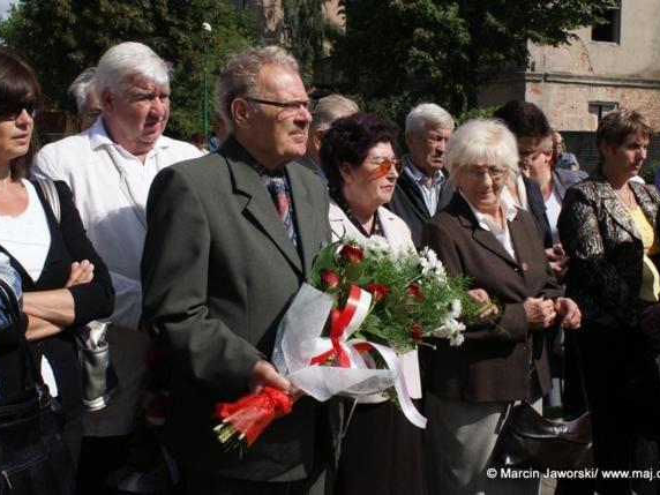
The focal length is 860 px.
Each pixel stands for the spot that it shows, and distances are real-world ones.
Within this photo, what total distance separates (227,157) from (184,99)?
3300 centimetres

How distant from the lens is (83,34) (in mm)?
30925

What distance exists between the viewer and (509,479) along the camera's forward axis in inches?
163

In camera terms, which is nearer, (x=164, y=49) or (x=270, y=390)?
(x=270, y=390)

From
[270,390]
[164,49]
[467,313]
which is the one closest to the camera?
[270,390]

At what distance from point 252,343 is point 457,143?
184 cm

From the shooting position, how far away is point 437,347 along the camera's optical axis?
410 centimetres

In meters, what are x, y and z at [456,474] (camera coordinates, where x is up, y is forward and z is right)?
(-1.10, 4.15, 0.61)

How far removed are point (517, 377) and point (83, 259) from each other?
2.09 m

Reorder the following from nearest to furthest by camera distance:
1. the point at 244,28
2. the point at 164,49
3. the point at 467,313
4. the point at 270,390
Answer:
1. the point at 270,390
2. the point at 467,313
3. the point at 164,49
4. the point at 244,28

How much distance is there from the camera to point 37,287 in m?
2.95

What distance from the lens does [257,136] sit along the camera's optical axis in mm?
3085

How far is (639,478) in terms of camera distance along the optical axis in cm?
458

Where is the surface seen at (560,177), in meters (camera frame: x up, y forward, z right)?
(0.51, 6.21, 1.67)

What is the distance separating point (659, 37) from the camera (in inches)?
1204

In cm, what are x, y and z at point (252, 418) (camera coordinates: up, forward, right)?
(-53, 266, -24)

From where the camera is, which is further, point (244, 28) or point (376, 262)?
point (244, 28)

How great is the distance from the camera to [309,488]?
10.4 feet

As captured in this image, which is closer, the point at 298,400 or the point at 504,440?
the point at 298,400

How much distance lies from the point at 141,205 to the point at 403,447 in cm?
155

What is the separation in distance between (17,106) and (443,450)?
2517mm

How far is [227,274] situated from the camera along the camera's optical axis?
2.89 metres

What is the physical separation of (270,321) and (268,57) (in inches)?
38.5
